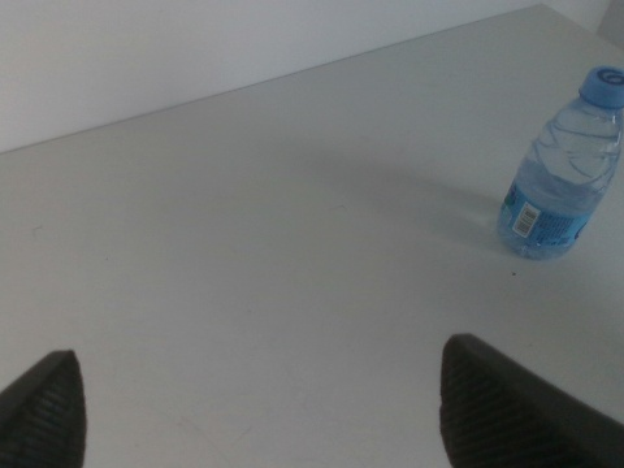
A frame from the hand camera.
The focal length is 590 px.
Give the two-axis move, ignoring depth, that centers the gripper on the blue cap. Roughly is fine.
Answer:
Right: 239 mm, then up: 24 mm.
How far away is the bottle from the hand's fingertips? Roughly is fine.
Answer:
397 mm.
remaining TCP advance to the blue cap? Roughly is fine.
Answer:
307 mm.
